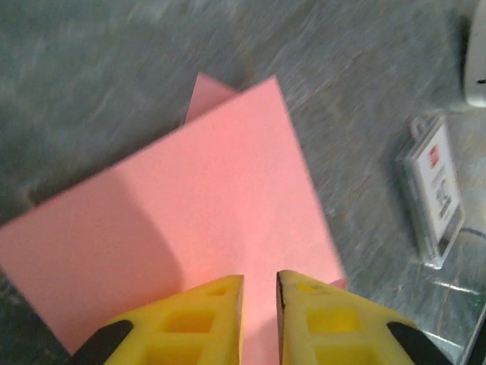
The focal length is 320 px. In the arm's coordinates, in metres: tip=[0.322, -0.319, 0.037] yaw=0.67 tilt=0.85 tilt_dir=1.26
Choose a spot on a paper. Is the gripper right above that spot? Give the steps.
Paper: pixel (212, 203)
Going straight down, the gripper lands at: (220, 272)
Error right in the picture ≈ -0.003 m
Error up in the picture ≈ 0.024 m
Picture right, in the arm's axes = (cos(yaw), sin(yaw)) = (cos(0.67), sin(0.67)) = (0.784, 0.621)
Picture up, in the arm's axes = (-sin(yaw), cos(yaw)) = (-0.621, 0.784)
Move = error right · picture right + error up · picture up = -0.003 · (0.784, 0.621) + 0.024 · (-0.621, 0.784) = (-0.017, 0.017) m
Target = tip + move = (0.322, -0.319) + (-0.017, 0.017) = (0.305, -0.302) m
Distance to move = √((-0.017)² + 0.017²) = 0.024 m
Lined up (within 0.02 m)? 0.024 ≥ 0.02, so no
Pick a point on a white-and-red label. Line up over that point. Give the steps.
White-and-red label: pixel (436, 190)
Going straight down, the gripper lands at: (220, 272)
Error right in the picture ≈ 0.162 m
Error up in the picture ≈ 0.017 m
Picture right, in the arm's axes = (cos(yaw), sin(yaw)) = (cos(0.67), sin(0.67)) = (0.784, 0.621)
Picture up, in the arm's axes = (-sin(yaw), cos(yaw)) = (-0.621, 0.784)
Move = error right · picture right + error up · picture up = 0.162 · (0.784, 0.621) + 0.017 · (-0.621, 0.784) = (0.116, 0.114) m
Target = tip + move = (0.322, -0.319) + (0.116, 0.114) = (0.438, -0.205) m
Distance to move = √(0.116² + 0.114²) = 0.163 m
Already lined up (within 0.02 m)? 0.163 ≥ 0.02, so no
